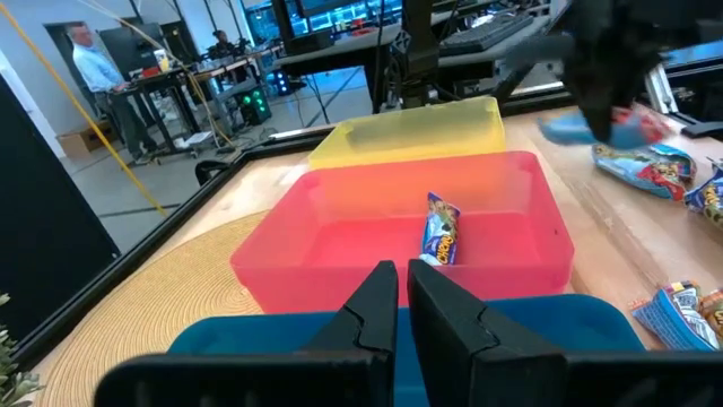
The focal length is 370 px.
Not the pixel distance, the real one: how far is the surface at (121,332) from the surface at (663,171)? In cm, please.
It's about 59.0 cm.

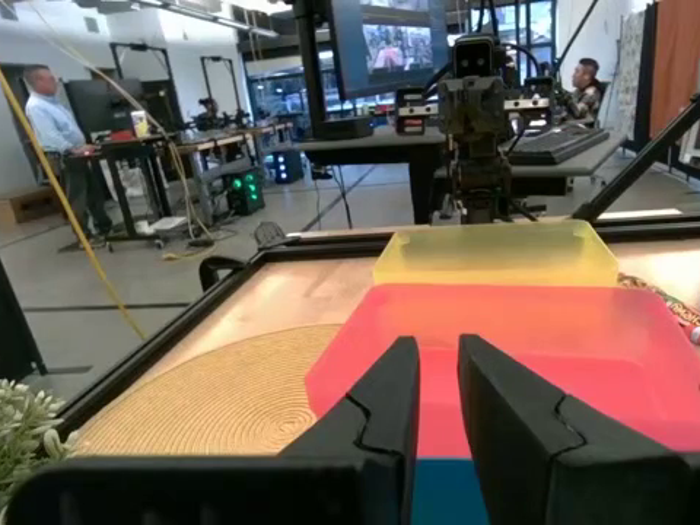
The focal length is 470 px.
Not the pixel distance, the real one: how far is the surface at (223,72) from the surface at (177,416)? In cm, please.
It's about 546.6 cm.

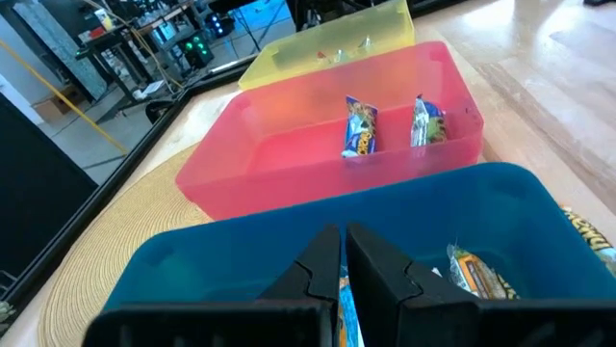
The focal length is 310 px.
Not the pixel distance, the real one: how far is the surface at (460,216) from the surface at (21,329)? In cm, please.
It's about 44.5 cm.

